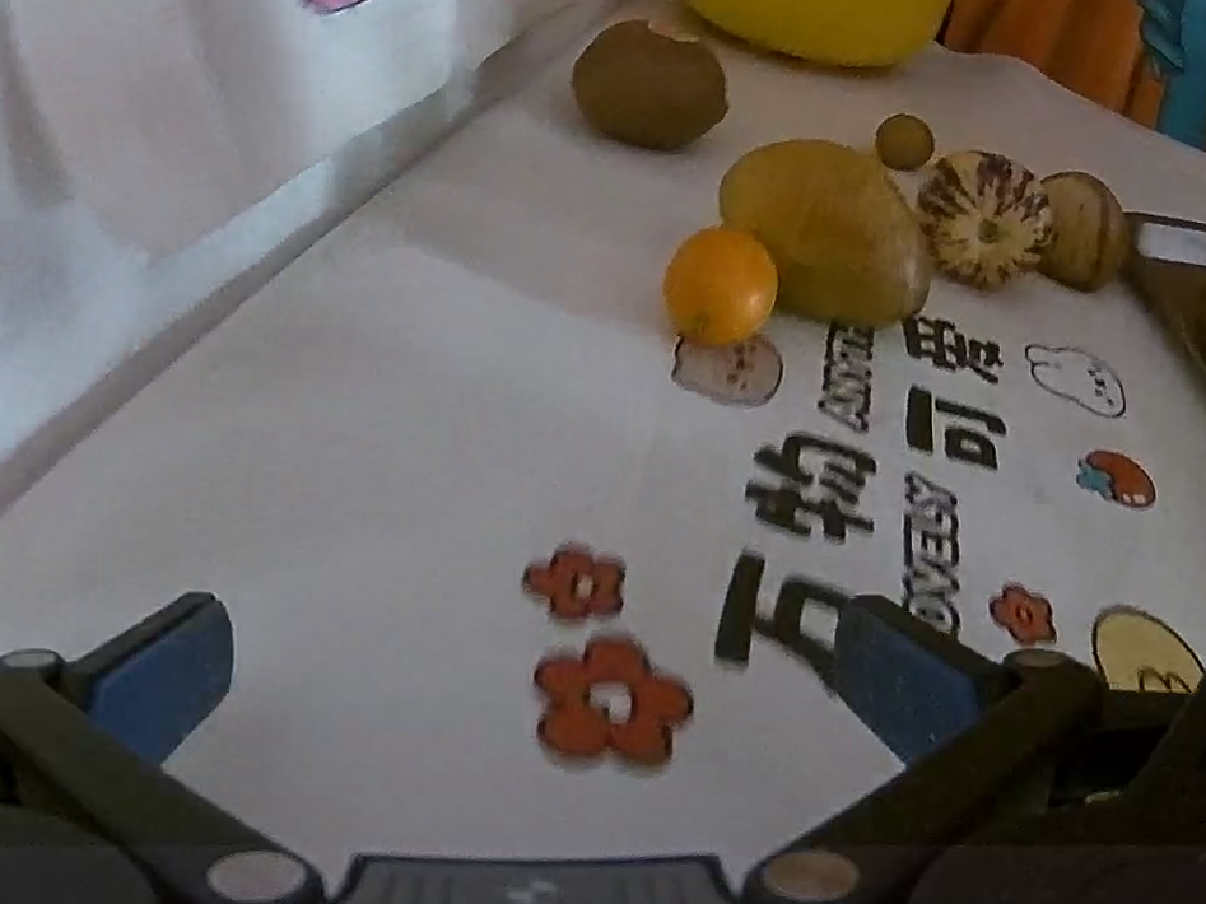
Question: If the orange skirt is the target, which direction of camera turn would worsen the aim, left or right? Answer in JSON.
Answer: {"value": "left"}

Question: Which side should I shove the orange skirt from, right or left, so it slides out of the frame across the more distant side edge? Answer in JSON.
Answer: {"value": "right"}

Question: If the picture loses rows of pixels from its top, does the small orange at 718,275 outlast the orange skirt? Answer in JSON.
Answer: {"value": "yes"}

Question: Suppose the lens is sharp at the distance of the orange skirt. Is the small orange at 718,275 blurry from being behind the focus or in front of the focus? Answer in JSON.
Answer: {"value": "in front of the focus"}

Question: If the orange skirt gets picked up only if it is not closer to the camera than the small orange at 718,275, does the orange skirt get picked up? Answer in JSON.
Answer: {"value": "yes"}

